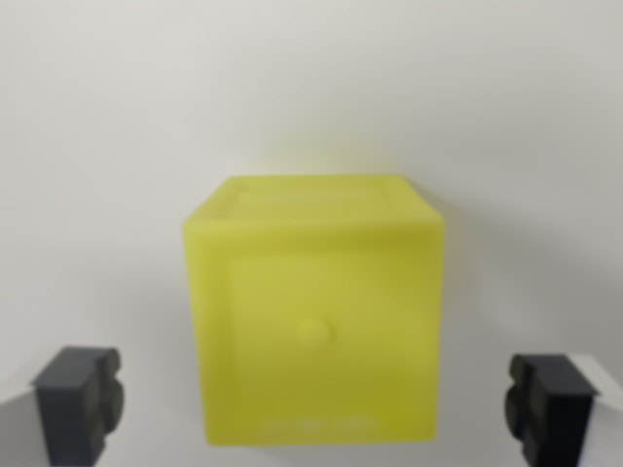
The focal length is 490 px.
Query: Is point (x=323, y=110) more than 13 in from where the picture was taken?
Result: no
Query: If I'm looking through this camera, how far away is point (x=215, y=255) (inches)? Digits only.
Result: 3.9
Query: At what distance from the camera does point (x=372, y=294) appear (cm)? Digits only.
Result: 10.4
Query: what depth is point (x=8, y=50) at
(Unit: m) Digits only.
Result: 0.139
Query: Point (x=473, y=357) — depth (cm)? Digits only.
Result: 16.5
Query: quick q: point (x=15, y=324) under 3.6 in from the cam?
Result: no
